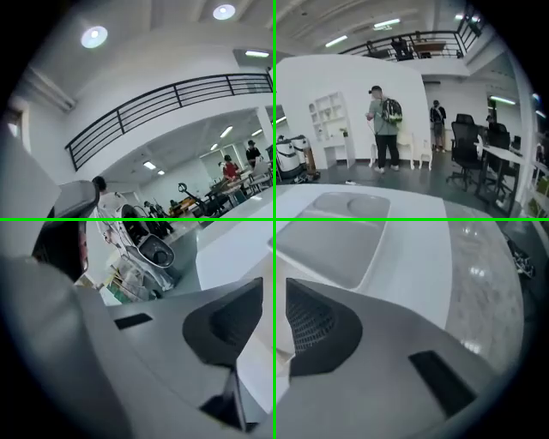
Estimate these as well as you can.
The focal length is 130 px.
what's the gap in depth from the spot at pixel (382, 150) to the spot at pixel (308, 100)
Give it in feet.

About 2.9 ft.

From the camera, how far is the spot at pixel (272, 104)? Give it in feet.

Estimated at 10.6 ft.

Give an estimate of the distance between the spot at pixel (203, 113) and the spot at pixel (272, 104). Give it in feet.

That's roughly 6.9 ft.

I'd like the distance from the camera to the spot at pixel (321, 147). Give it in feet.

Its depth is about 9.8 ft.

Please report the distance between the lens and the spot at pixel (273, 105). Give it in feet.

About 10.7 ft from the camera.

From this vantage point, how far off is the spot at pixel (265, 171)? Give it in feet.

About 9.1 ft.

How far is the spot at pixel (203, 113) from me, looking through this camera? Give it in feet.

Somewhere near 7.6 ft.

